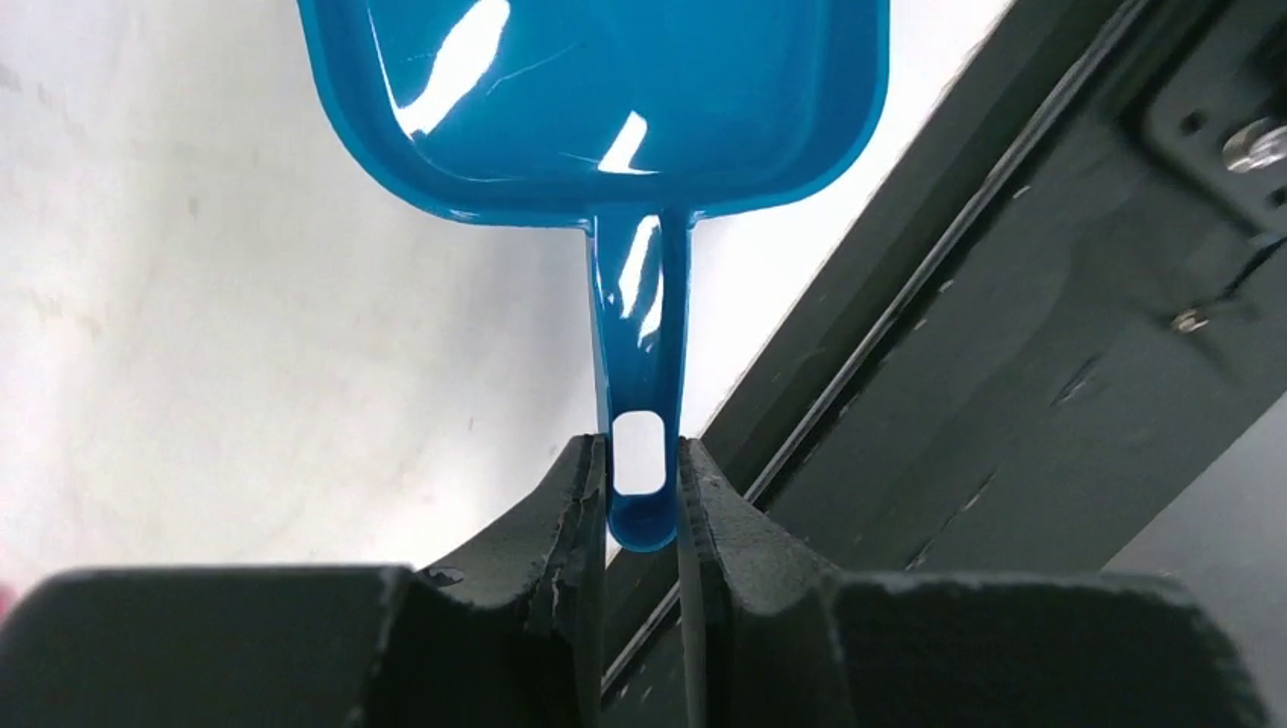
(1) will need to grip the handle, how wide is it
Report lengths in millimeters. Number only.
Solution: 19
(2) The handle: how long? Report lengths in millimeters. Number only.
Solution: 75
(3) How far into the scene is the handle, counting from the camera? Report lengths in millimeters. Number only.
Solution: 138
(4) What's the z-distance of the blue dustpan from the camera? Report lengths in millimeters. Number only.
Solution: 140
